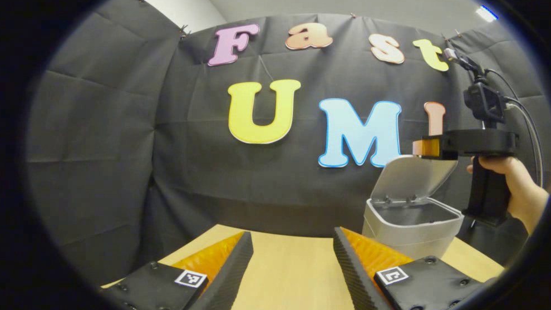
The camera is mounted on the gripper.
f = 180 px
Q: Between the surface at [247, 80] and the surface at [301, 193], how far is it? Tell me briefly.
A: 0.521 metres or so.
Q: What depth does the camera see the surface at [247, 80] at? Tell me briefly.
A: Maybe 0.637 metres.
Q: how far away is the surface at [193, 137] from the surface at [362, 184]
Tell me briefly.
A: It's about 0.676 metres.
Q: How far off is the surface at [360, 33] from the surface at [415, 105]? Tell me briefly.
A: Approximately 0.424 metres.
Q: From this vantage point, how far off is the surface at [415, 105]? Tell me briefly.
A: Roughly 0.502 metres from the viewpoint.
